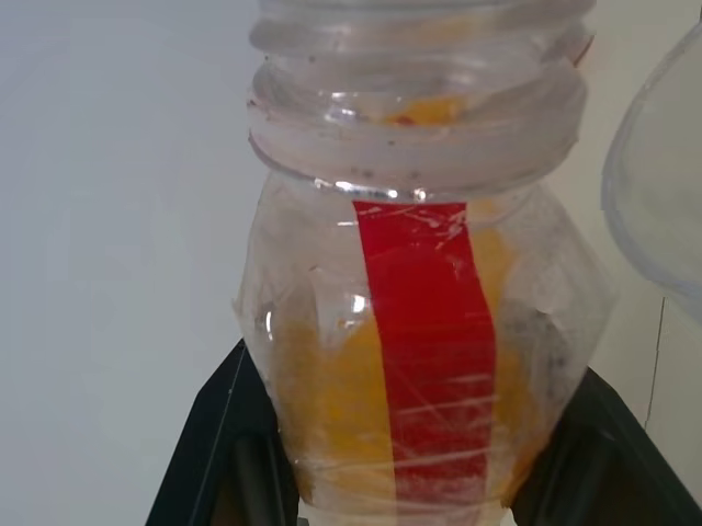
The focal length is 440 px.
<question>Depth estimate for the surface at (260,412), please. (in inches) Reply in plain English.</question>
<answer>Somewhere near 2.4 in.</answer>
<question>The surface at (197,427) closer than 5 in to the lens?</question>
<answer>Yes</answer>
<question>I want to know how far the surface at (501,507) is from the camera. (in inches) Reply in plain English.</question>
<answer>Around 2.8 in.</answer>
